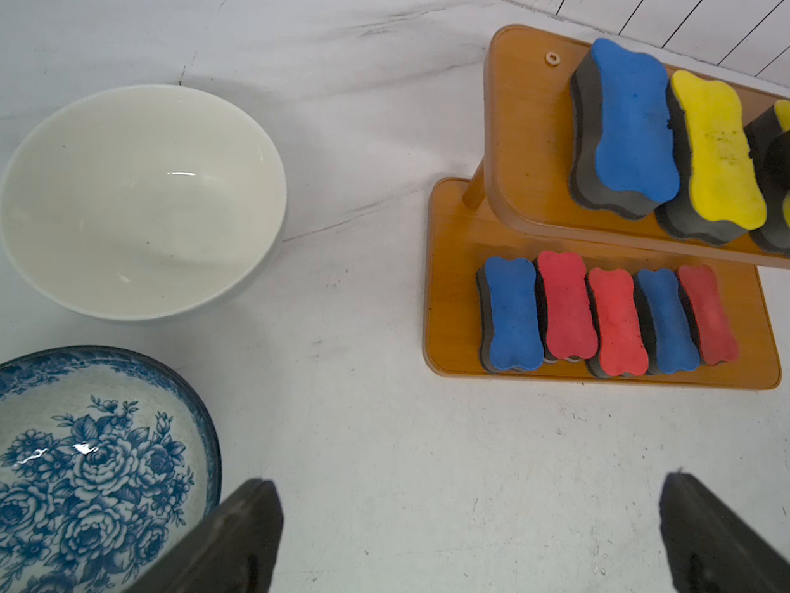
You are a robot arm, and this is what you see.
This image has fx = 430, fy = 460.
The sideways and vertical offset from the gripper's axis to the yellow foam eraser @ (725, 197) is 10.5 cm to the right and 3.0 cm up.
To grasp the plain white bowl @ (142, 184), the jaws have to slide left.
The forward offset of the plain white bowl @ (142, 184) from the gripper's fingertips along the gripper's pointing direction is 18.1 cm.
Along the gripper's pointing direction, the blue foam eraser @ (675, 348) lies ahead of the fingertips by 17.2 cm.
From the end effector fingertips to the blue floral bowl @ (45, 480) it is 22.3 cm.
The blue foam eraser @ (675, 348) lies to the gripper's right.
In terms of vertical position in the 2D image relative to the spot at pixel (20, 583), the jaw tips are further up.
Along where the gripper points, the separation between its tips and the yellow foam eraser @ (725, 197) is 9.6 cm.
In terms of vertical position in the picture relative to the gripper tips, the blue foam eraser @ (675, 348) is further up.
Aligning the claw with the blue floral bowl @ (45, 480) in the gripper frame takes 19.2 cm to the left and 9.0 cm down.
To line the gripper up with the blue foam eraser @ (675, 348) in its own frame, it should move 14.9 cm to the right and 10.0 cm down.
